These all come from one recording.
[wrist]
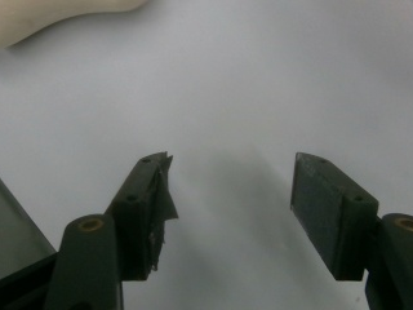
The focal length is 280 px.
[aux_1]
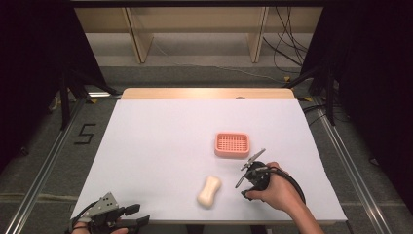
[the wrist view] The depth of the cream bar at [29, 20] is 11cm.
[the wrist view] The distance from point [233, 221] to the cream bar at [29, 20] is 12cm.
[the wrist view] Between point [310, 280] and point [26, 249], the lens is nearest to point [310, 280].
